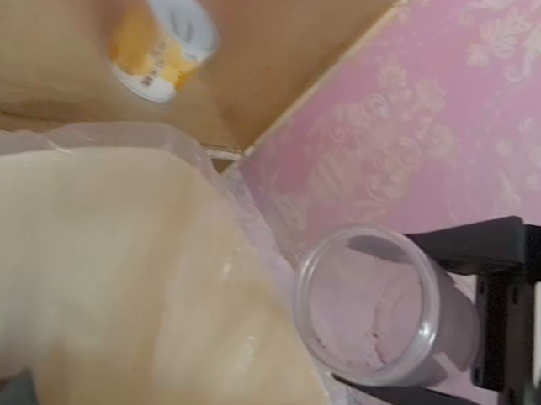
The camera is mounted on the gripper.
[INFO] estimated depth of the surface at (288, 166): 97.0 cm
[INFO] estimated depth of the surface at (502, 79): 76.5 cm
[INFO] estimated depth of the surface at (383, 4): 44.2 cm
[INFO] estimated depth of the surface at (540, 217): 75.8 cm
